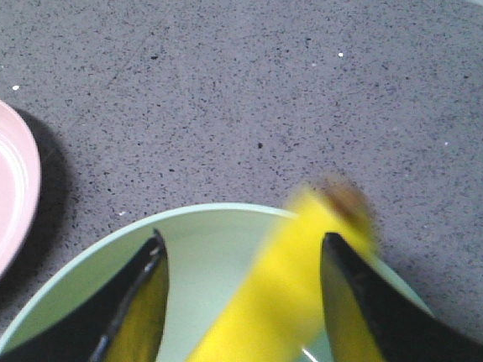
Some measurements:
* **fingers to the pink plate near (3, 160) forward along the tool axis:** 188 millimeters.
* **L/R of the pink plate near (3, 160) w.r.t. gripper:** Left.
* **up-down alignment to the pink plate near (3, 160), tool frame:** Down 42 millimeters.
